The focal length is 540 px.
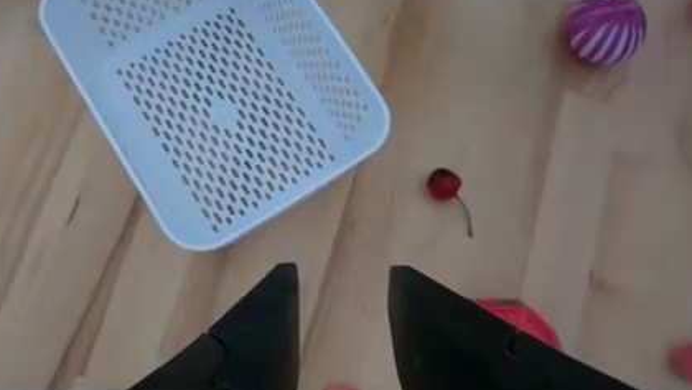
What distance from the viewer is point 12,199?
1.165 feet

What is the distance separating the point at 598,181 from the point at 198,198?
0.298m

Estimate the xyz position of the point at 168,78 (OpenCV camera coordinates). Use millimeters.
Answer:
(-133, -87, 389)

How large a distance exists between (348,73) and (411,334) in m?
0.257

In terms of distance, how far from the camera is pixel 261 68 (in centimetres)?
40.0

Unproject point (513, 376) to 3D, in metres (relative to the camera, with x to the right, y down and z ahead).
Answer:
(0.020, 0.022, 0.065)

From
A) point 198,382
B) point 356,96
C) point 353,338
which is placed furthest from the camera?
point 353,338

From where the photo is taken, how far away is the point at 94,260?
1.161ft

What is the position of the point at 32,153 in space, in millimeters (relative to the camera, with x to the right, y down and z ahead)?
(-227, -30, 365)

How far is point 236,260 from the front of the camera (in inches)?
14.49

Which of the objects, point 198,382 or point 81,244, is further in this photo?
point 81,244

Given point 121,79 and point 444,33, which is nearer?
point 121,79

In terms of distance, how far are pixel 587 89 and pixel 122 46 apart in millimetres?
359

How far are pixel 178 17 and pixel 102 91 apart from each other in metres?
0.081

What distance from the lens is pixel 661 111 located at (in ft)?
1.441

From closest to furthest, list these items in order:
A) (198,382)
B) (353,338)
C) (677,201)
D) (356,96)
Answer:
(198,382) → (356,96) → (353,338) → (677,201)

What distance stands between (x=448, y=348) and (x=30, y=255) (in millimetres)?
359

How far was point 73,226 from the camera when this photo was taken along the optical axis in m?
0.357

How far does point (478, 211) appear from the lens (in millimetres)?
400

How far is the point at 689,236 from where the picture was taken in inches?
16.47

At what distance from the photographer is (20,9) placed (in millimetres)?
388

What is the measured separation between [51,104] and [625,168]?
43.3cm

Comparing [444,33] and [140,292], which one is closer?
[140,292]
